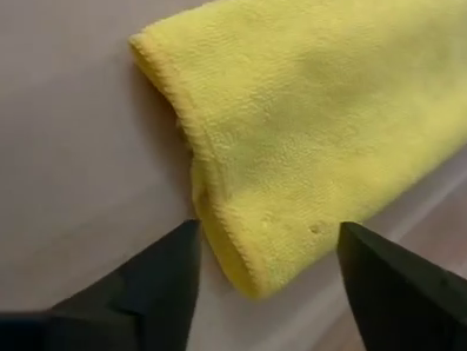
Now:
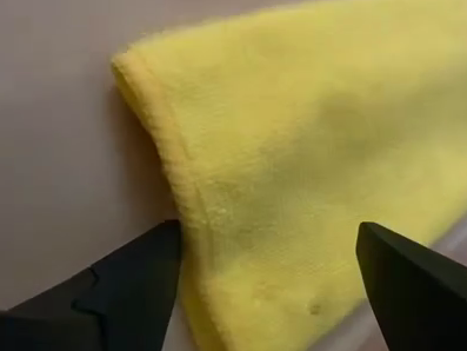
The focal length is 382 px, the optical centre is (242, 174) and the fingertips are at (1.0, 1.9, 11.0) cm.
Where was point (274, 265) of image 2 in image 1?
[276, 194]
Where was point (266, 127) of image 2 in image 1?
[256, 83]
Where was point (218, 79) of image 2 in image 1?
[213, 46]
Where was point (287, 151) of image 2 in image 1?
[276, 99]
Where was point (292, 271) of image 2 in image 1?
[292, 199]
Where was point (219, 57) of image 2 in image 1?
[212, 28]
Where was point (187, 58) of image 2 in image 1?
[187, 32]
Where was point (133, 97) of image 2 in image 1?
[147, 65]
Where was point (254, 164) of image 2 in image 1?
[249, 109]
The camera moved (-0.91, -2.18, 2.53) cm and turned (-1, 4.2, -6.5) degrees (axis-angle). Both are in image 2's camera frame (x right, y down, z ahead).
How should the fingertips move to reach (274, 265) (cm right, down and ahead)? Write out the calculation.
In image 1: (276, 194)
Lens distortion: small
With the camera's turn undone = (276, 194) rotated by (1, -4.2, 6.5) degrees = (246, 189)
Disparity in y = 189 - 265 = -76 px
Pixels from centre = 189 - 174 = 15 px
Depth = (focal length · move down - pixels from centre · move ahead) / disparity = (382 · (-2.18) - 15 · 2.53) / (-76) = (-832.76 - 37.95) / (-76) = -870.71 / (-76) = 11.5 cm
Right of the camera = (x - centre x) · depth / focal length = (274 - 242) · 11.5 / 382 = 1.0 cm
Down from the camera = (y - centre y) · depth / focal length = (265 - 174) · 11.5 / 382 = 2.7 cm
From the fingertips = (right, down, depth) - fingertips = (1.0, 2.7, 11.5) - (1.0, 1.9, 11.0) = (0.0, 0.8, 0.5) cm
Between the fingers? yes
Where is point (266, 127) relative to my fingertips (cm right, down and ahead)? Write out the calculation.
In image 1: (256, 83)
Lens distortion: small
With the camera's turn undone = (256, 83) rotated by (1, -4.2, 6.5) degrees = (239, 77)
Disparity in y = 77 - 127 = -50 px
Pixels from centre = 77 - 174 = -97 px
Depth = (focal length · move down - pixels from centre · move ahead) / disparity = (382 · (-2.18) - (-97) · 2.53) / (-50) = (-832.76 - (-245.41)) / (-50) = -587.35 / (-50) = 11.7 cm
Right of the camera = (x - centre x) · depth / focal length = (266 - 242) · 11.7 / 382 = 0.7 cm
Down from the camera = (y - centre y) · depth / focal length = (127 - 174) · 11.7 / 382 = -1.4 cm
From the fingertips = (right, down, depth) - fingertips = (0.7, -1.4, 11.7) - (1.0, 1.9, 11.0) = (-0.3, -3.3, 0.7) cm
Between the fingers? no
